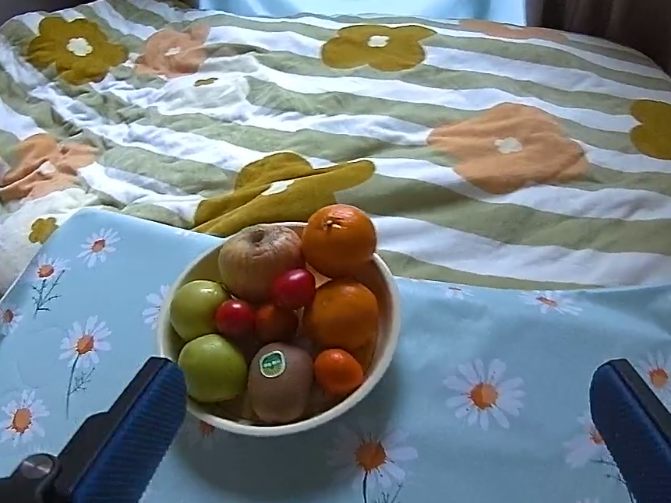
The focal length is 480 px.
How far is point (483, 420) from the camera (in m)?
0.33
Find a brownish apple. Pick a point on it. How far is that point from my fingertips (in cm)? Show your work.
Where the fingertips would meet: at (389, 360), depth ≈ 12.9 cm
Brownish apple: at (260, 260), depth ≈ 35.9 cm
Forward = object depth − fingertip depth = 35.9 − 12.9 = 23.0 cm
Right of the fingertips ≈ -9.7 cm
Down from the fingertips ≈ -1.2 cm
Distance = √(forward² + right² + down²) = √(23.0² + (-9.7)² + (-1.2)²) = 25.0 cm
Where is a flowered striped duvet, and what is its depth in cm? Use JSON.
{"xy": [385, 118], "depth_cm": 91.8}
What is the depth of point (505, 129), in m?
0.87
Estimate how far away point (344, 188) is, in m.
0.75
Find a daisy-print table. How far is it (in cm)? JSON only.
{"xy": [502, 476], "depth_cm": 30.0}
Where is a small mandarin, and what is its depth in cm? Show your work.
Location: (340, 369)
Opposite edges: (320, 352), (353, 390)
Size in pixels = √((353 − 320)² + (390 − 352)²) = 50 px
Actual size ≈ 3.6 cm
Depth = focal length × actual size / size in pixels = 480 × 3.6 / 50 = 34.6 cm
